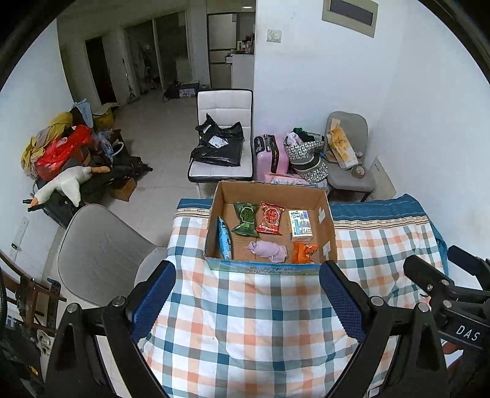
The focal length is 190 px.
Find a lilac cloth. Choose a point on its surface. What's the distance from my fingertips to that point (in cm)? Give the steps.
Where the fingertips would meet: pixel (246, 256), depth: about 13.1 cm
Lilac cloth: pixel (268, 250), depth: about 51.3 cm
Forward = object depth - fingertip depth = 51.3 - 13.1 = 38.2 cm
Right of the fingertips: about 6.2 cm
Down from the fingertips: about 8.5 cm
Distance = sqrt(forward^2 + right^2 + down^2) = sqrt(38.2^2 + 6.2^2 + 8.5^2) = 39.6 cm
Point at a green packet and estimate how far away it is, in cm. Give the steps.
Pixel: (245, 219)
Edges: (245, 236), (247, 203)
Size in pixels = sqrt((247 - 245)^2 + (236 - 203)^2) = 33 px
Physical size: about 10.5 cm
Distance = focal length * physical size / size in pixels = 190 * 10.5 / 33 = 60.5 cm
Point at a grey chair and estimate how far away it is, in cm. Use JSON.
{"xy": [101, 254], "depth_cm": 55.2}
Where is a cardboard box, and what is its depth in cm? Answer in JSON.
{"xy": [327, 215], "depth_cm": 52.7}
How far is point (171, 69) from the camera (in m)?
3.10
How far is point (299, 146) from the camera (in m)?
1.13
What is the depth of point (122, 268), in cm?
65.9
